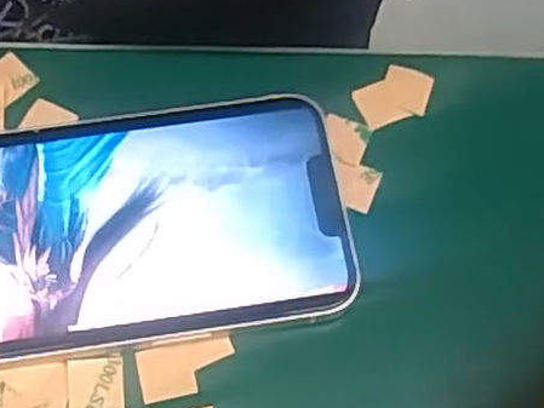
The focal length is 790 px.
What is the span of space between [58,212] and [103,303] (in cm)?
3.1

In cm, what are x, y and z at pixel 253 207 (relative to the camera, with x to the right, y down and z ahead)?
(-0.5, 0.1, 23.1)

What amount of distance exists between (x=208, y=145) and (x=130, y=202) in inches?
1.17

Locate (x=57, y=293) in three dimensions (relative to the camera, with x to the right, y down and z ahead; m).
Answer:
(-0.059, 0.025, 0.216)

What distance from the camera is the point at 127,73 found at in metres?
0.285

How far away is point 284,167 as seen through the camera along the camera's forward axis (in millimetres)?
235

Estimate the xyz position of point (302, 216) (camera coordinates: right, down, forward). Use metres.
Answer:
(0.009, 0.004, 0.230)

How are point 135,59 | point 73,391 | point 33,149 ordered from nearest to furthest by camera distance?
1. point 73,391
2. point 33,149
3. point 135,59

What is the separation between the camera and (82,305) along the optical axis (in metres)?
0.215

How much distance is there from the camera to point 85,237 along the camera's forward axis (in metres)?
0.224

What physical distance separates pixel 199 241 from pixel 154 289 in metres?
0.019

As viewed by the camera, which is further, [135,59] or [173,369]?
[135,59]

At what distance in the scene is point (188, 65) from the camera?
281mm

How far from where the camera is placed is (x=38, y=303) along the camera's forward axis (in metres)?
0.215

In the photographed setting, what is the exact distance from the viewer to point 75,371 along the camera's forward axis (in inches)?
8.46

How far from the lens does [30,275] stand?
8.59 inches

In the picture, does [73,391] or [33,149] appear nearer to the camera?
[73,391]

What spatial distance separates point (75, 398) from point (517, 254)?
0.139 metres

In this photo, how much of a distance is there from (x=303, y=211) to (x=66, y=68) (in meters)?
0.112

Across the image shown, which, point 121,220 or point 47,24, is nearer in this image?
point 121,220

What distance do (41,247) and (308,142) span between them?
8.4cm

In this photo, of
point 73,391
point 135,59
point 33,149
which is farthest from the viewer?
point 135,59

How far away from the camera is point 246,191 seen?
233 mm
